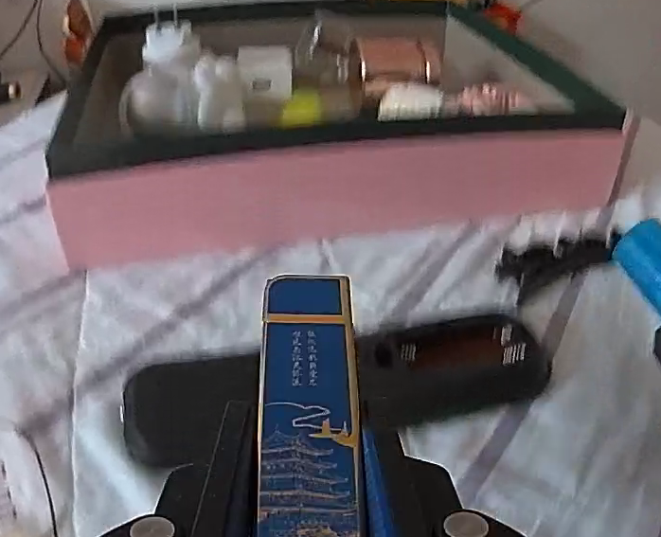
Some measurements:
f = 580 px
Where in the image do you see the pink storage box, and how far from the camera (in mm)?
(334, 205), 251 millimetres
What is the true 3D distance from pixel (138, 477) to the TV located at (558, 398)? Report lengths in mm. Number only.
TV not found
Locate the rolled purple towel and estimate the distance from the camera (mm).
not in view
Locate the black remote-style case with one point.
(457, 361)
